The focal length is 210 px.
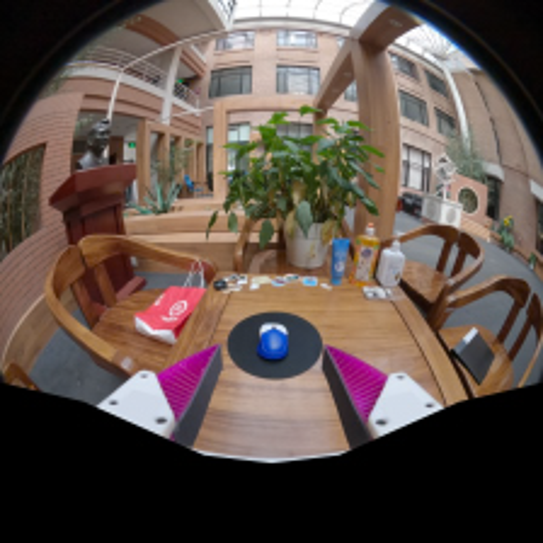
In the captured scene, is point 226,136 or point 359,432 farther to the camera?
point 226,136

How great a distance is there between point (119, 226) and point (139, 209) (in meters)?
1.77

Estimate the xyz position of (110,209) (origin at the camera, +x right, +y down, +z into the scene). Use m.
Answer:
(-1.201, -0.455, 1.178)

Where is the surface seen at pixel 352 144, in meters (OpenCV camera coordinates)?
(0.420, -0.658, 0.900)

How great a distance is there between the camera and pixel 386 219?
5.254 ft

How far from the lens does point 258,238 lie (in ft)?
5.82

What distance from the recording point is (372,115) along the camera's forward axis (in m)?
1.22

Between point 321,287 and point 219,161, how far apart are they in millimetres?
4560

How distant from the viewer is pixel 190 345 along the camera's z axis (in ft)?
1.43

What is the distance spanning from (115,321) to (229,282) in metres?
0.56

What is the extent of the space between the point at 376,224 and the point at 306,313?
1.44 meters

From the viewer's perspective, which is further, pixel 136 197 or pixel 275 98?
pixel 136 197

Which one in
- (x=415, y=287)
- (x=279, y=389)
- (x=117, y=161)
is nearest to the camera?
(x=279, y=389)

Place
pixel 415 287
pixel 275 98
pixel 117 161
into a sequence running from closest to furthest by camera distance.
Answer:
pixel 415 287 → pixel 275 98 → pixel 117 161

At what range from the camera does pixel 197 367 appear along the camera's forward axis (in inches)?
4.77

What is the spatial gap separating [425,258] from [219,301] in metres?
3.16

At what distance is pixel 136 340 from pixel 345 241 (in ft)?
2.65

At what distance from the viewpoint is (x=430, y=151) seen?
17.154 ft

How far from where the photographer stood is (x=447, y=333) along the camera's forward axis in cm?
63.2

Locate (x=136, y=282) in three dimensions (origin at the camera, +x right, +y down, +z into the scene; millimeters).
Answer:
(-1147, 99, 1540)

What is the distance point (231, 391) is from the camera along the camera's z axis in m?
0.34

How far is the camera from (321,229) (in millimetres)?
1043

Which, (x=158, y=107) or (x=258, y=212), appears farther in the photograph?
(x=158, y=107)
